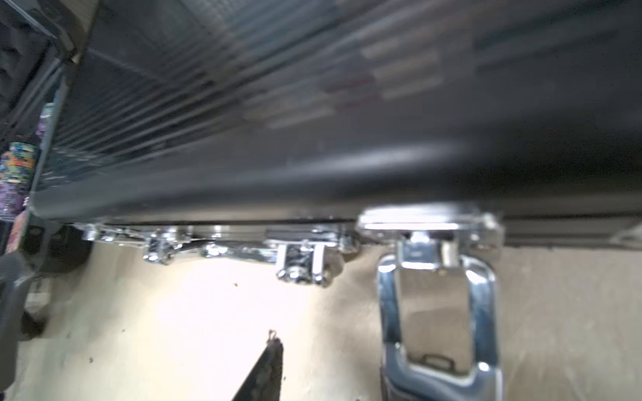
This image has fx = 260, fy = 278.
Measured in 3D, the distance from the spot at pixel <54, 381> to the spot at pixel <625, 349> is 399 mm.
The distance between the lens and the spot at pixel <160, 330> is 182 mm.
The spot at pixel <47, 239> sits 248 mm from the camera.
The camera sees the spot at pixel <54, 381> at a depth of 249 mm.
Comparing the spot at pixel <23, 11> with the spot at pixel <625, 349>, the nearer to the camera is the spot at pixel <625, 349>.
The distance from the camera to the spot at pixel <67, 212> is 132 mm.
